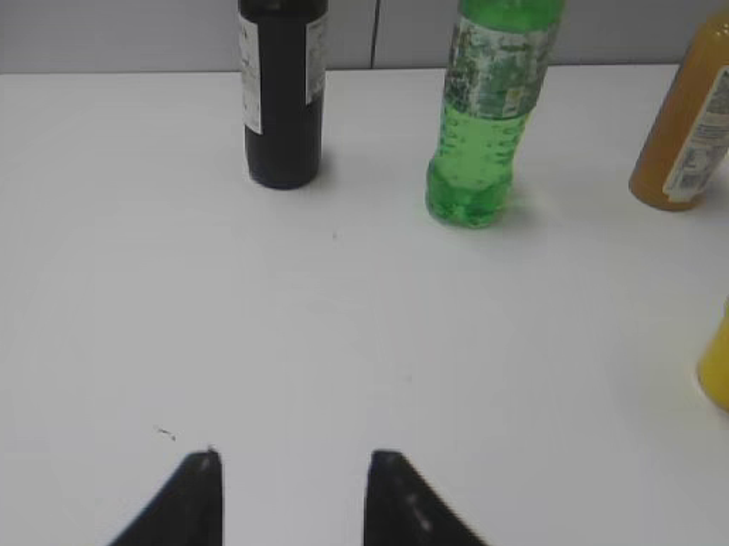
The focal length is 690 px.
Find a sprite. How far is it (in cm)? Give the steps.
Pixel: (484, 122)
Edge pixels: (442, 101), (530, 117)
Size in the image = √((530 − 442)² + (117 − 101)²) = 89 px
Real size ≈ 5.6 cm
Depth = focal length × real size ÷ size in the image = 690 × 5.6 ÷ 89 = 43.4 cm
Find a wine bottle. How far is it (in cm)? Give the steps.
Pixel: (282, 84)
Edge pixels: (242, 95), (323, 95)
Size in the image = 323 − 242 = 81 px
Real size ≈ 5.7 cm
Depth = focal length × real size ÷ size in the image = 690 × 5.7 ÷ 81 = 48.6 cm
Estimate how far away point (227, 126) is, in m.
0.581
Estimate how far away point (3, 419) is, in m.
0.380
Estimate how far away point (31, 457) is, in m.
0.364
